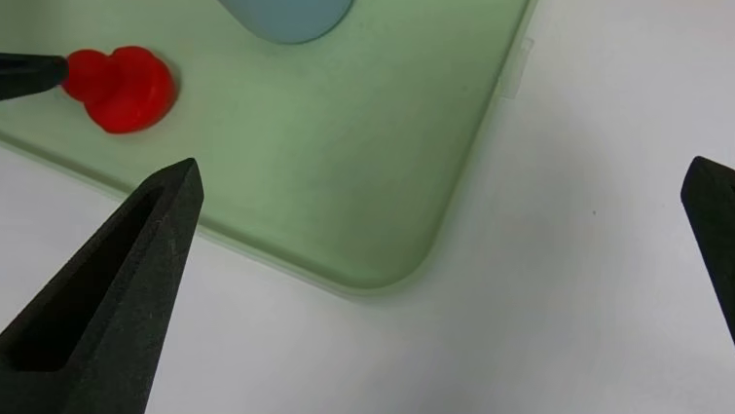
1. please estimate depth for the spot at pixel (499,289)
27.2 centimeters.
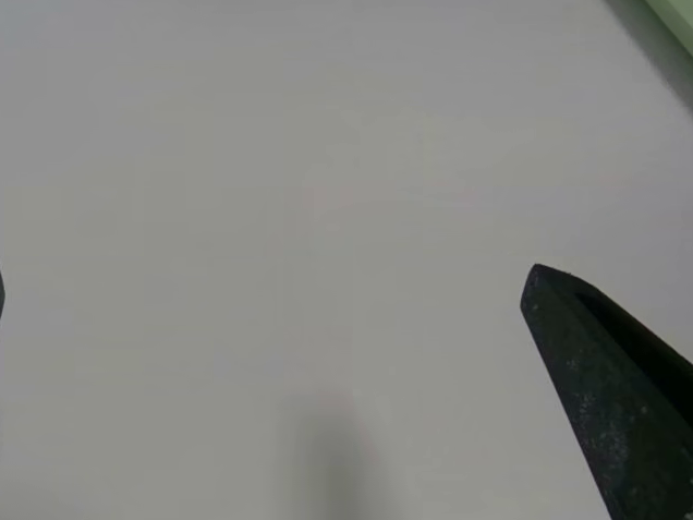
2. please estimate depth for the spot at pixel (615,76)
29.1 centimeters.
